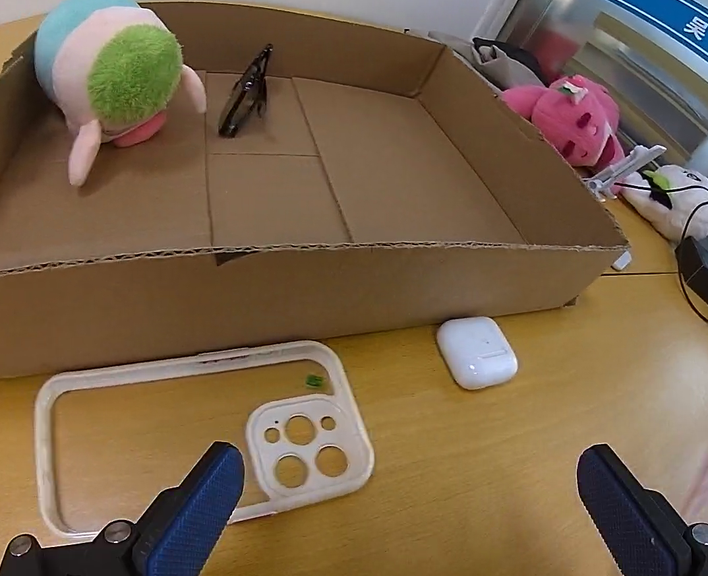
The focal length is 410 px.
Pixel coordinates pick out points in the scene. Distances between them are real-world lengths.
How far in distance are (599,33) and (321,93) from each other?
2.483ft

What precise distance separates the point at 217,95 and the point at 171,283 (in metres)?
0.283

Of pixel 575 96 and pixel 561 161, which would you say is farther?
pixel 575 96

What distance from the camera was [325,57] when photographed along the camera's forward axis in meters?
0.390

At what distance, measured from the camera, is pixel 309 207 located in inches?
10.52

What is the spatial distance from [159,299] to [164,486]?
7.6 cm

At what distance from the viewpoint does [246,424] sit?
16.5 cm

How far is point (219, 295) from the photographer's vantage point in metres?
0.137

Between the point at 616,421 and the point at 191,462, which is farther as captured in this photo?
the point at 616,421

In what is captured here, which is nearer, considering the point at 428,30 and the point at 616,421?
the point at 616,421

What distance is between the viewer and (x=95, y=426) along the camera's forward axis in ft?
0.464

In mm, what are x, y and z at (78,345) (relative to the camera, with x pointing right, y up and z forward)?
(-109, -19, 132)

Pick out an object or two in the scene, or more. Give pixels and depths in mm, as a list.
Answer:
- yellow wooden tabletop (416, 565): 143 mm
- small white rounded earbud case (476, 351): 211 mm
- shallow brown cardboard box (219, 288): 134 mm

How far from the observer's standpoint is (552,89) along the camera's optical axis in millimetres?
508

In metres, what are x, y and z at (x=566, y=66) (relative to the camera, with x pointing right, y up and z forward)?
(0.486, 0.556, 0.777)

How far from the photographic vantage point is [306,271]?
0.462 ft

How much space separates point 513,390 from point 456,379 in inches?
1.69

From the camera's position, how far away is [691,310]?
40.3cm
